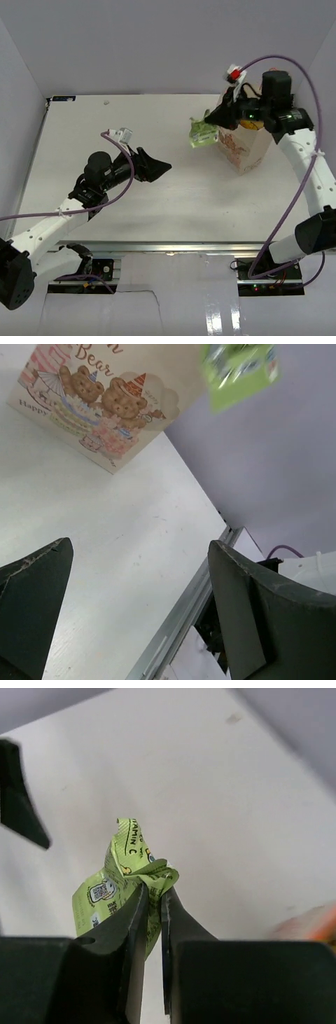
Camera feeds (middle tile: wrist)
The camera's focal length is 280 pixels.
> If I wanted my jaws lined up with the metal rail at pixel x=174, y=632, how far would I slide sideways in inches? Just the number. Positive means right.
1.9
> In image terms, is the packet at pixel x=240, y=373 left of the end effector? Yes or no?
No.
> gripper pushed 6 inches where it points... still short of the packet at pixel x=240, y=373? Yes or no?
No.
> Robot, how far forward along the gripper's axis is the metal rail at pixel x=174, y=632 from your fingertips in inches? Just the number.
2.3
